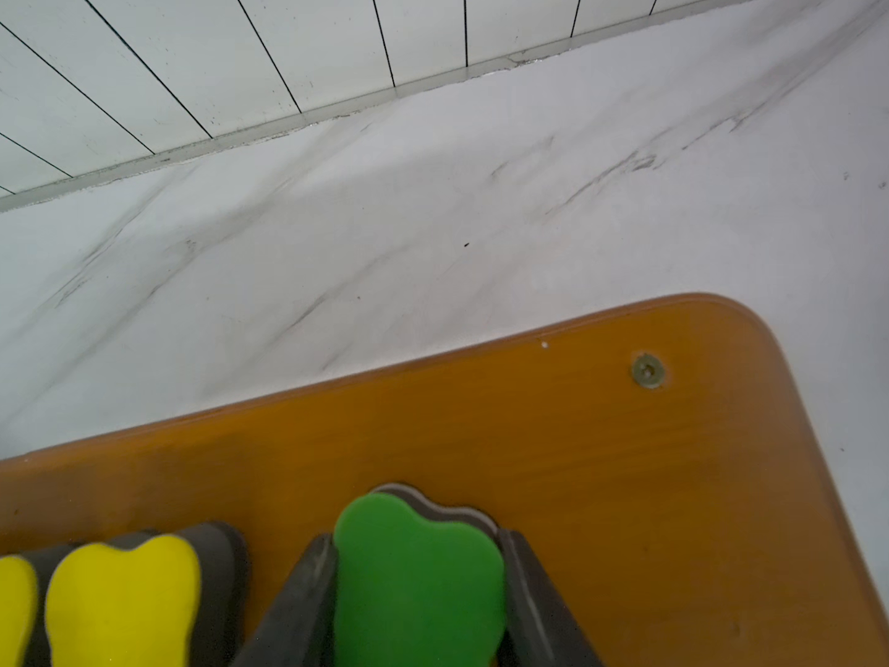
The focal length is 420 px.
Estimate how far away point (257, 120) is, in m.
0.327
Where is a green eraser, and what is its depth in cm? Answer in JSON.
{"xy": [418, 589], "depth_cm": 7.8}
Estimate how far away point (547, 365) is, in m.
0.108
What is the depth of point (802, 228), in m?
0.245
